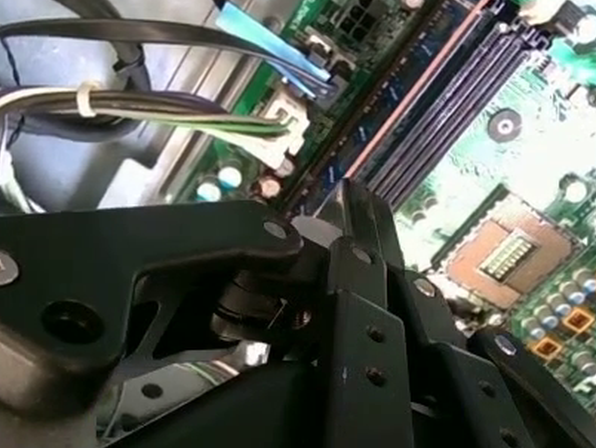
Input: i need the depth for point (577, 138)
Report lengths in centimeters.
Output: 20.2
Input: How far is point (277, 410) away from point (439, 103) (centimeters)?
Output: 13.8
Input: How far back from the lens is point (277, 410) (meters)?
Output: 0.078
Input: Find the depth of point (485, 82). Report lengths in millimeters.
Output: 186
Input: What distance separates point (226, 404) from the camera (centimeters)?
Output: 7.6
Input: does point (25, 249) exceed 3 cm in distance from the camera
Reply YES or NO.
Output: YES
